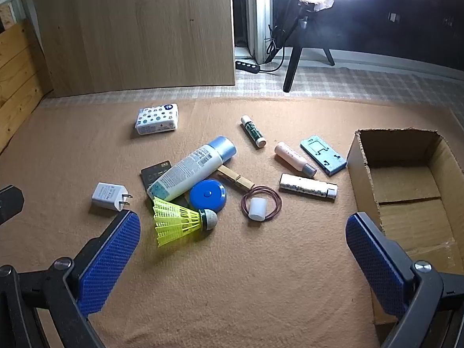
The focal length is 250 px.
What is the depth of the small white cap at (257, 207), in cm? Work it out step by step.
Real size ~ 3.1 cm
Edge pixels: (256, 221), (258, 197)
Size in pixels = sqrt((258 - 256)**2 + (221 - 197)**2) = 24 px
Depth = focal length * real size / size in pixels = 250 * 3.1 / 24 = 32.3 cm
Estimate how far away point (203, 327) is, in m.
0.207
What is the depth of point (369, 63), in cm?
58.1
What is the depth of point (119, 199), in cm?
31.5
